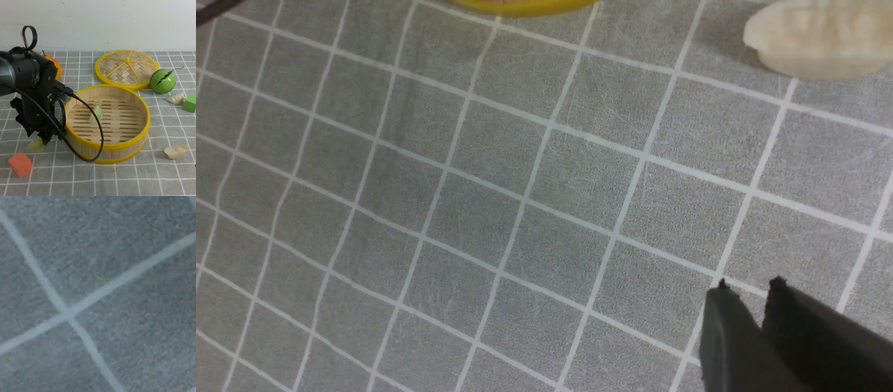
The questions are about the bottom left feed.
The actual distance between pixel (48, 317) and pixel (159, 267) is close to 4 cm.
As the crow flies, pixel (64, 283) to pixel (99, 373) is 3 cm.
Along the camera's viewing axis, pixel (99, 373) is 15 cm out.
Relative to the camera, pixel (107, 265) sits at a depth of 14 cm.
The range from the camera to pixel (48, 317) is 15 cm.
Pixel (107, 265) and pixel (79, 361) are 3 cm apart.
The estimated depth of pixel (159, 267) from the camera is 14 cm.
